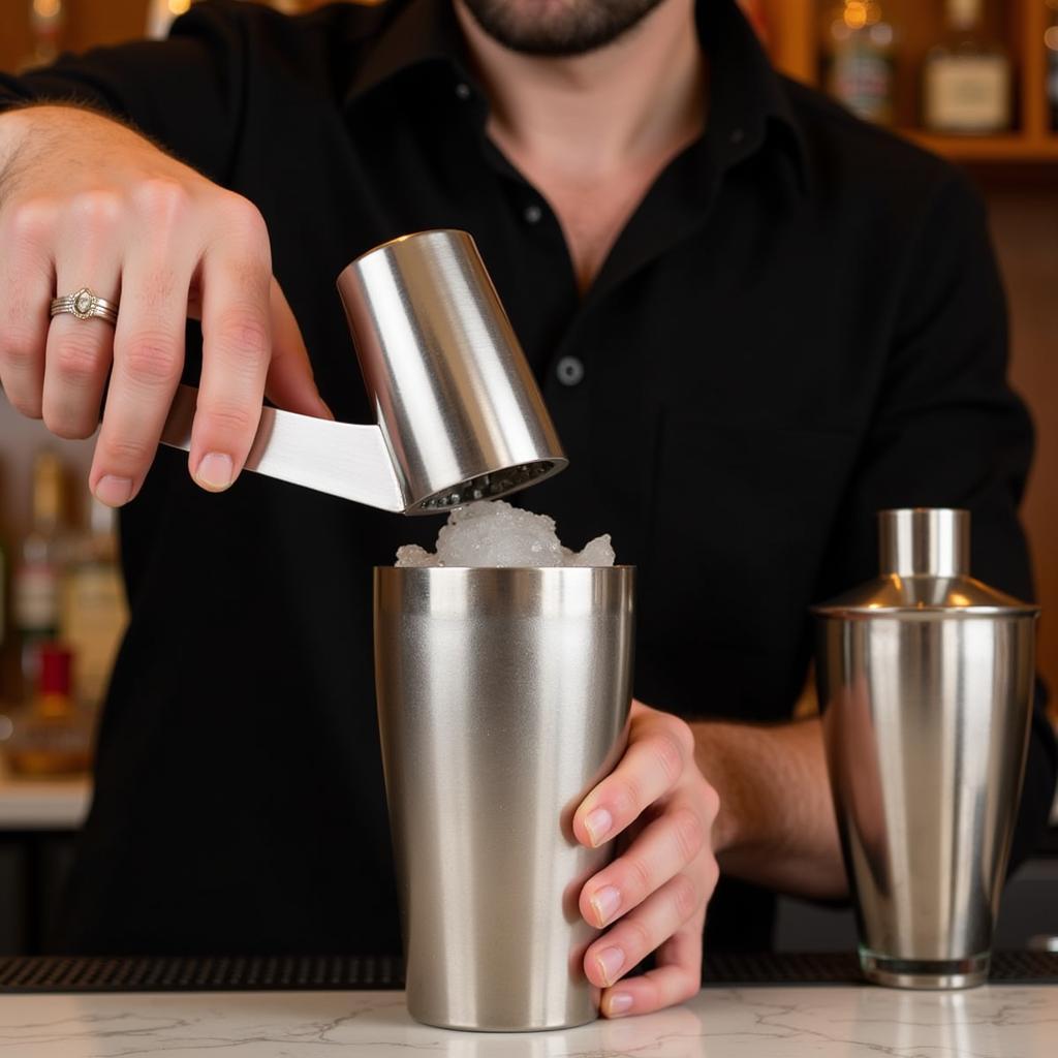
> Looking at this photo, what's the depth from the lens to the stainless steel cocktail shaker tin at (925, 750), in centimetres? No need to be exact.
Depth: 91 cm.
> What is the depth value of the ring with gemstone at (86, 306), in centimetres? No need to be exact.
Around 84 cm.
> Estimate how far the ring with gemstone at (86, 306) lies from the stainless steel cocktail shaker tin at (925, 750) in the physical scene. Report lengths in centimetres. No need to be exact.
~37 cm
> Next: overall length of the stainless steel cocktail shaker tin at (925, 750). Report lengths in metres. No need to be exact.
Roughly 0.19 m at its longest.
